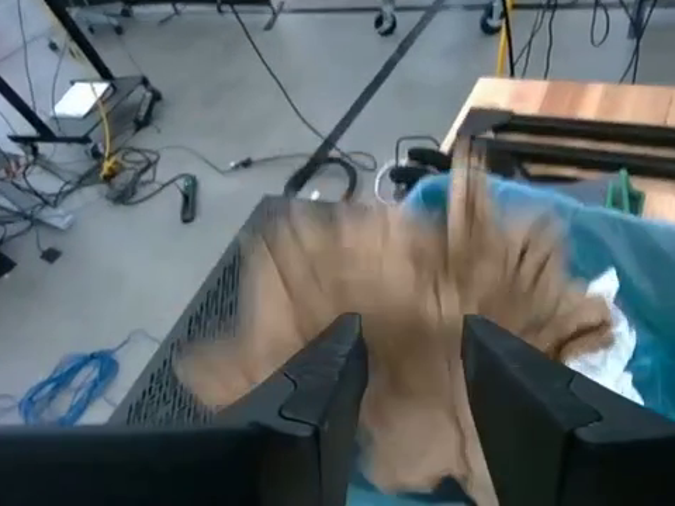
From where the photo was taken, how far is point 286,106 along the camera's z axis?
2283 mm

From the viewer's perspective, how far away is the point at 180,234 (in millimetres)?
1907

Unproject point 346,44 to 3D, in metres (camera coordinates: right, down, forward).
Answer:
(0.057, -1.147, 2.516)

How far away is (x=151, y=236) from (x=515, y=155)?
68.57 inches

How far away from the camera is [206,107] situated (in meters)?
2.522

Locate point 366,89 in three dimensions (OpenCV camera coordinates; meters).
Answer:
(0.143, -0.777, 2.167)

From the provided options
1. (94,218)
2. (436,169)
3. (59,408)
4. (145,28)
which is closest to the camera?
(436,169)

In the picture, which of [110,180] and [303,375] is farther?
[110,180]

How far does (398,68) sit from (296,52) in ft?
2.329

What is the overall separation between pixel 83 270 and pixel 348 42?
5.697 ft

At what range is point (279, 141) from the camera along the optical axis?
211.1cm

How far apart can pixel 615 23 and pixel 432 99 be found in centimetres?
89.6

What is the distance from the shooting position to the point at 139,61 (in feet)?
10.464

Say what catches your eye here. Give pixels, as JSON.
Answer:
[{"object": "brown paper wad", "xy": [388, 304]}]

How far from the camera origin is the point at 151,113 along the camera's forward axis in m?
2.631

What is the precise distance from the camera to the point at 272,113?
228.0 centimetres

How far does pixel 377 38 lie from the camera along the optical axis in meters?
2.453

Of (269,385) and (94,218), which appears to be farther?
(94,218)
